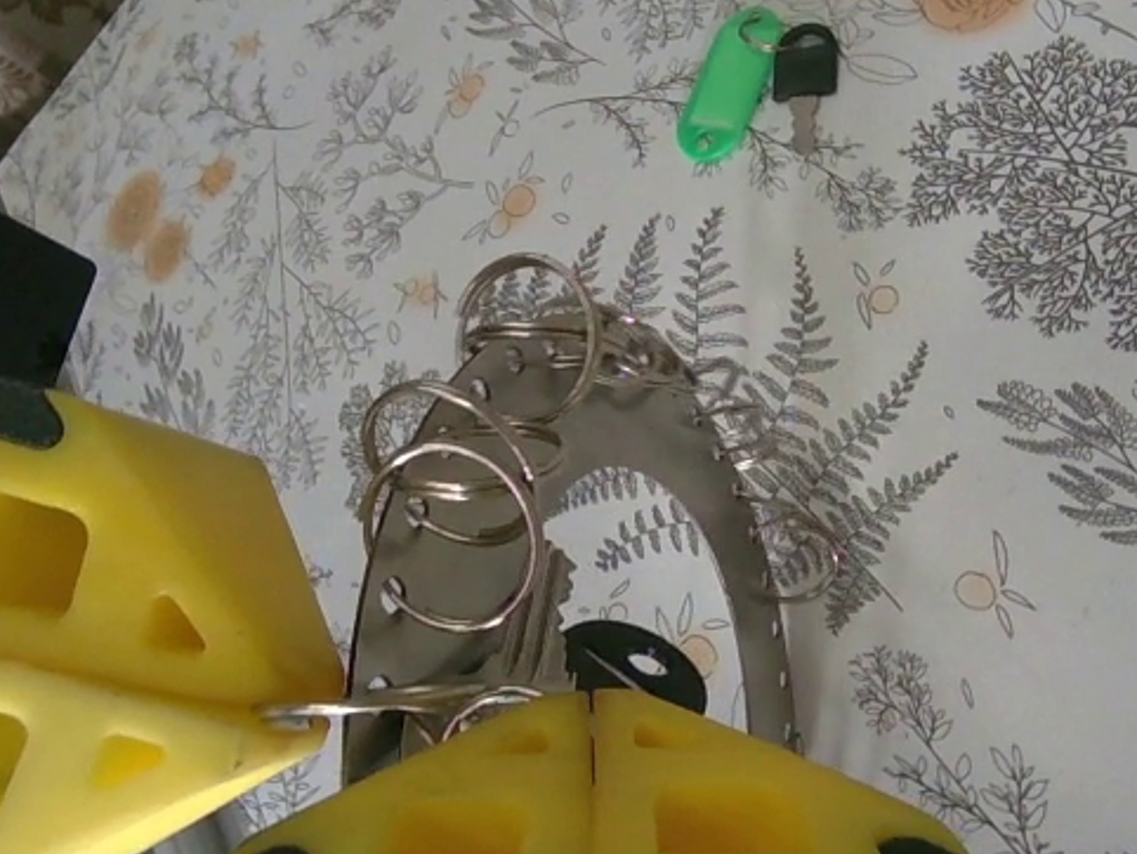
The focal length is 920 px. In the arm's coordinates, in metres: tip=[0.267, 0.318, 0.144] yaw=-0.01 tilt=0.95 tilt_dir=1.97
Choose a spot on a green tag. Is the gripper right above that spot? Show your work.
Green tag: pixel (720, 81)
Going straight down, the gripper lands at: (879, 756)
Gap right in the image ~ -0.016 m
Gap up in the image ~ 0.182 m
Image right, in the arm's axes = (cos(yaw), sin(yaw)) = (cos(-0.01), sin(-0.01)) = (1.000, -0.010)
Image up, in the arm's axes = (-sin(yaw), cos(yaw)) = (0.010, 1.000)
Move = gap right * image right + gap up * image up = -0.016 * (1.000, -0.010) + 0.182 * (0.010, 1.000) = (-0.014, 0.182) m
Goal = tip + move = (0.267, 0.318) + (-0.014, 0.182) = (0.253, 0.500) m
Distance to move = sqrt((-0.014)**2 + 0.182**2) = 0.183 m
Lined up (within 0.02 m)? 0.183 >= 0.02, so no
